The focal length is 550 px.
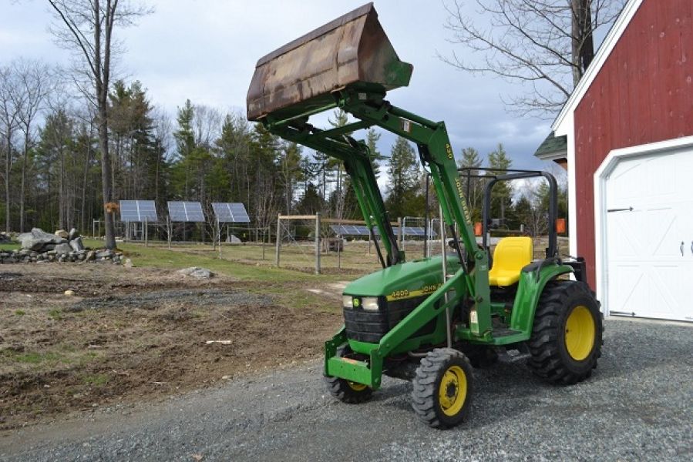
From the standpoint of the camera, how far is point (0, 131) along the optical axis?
4659cm

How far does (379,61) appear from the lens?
412cm

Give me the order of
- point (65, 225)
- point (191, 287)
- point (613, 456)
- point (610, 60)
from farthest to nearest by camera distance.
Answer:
point (65, 225) → point (191, 287) → point (610, 60) → point (613, 456)

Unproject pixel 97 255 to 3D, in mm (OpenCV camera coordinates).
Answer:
(-9530, 929, 21094)

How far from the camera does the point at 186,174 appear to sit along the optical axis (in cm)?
5434

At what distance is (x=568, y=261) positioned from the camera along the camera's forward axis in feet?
20.8

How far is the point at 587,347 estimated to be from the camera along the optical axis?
574 centimetres

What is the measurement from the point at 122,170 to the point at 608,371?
2122 inches

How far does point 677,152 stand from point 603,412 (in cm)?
551

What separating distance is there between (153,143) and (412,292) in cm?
5661

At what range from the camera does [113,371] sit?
6.47 metres

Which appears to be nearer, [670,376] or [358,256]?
[670,376]

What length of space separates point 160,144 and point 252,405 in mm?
56155

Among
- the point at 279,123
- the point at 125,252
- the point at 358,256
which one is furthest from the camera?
the point at 358,256

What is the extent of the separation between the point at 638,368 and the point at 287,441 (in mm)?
4170

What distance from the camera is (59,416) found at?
4.98 meters

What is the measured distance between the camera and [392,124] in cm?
440

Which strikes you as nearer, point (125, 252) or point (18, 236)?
point (125, 252)

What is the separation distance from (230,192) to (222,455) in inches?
2112

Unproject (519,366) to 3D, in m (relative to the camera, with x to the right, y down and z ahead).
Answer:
(1.94, 1.53, 6.21)

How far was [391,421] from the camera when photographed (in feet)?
14.9

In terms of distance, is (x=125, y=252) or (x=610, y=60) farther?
(x=125, y=252)

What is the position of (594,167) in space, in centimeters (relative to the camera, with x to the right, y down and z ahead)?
(435, -112, 966)
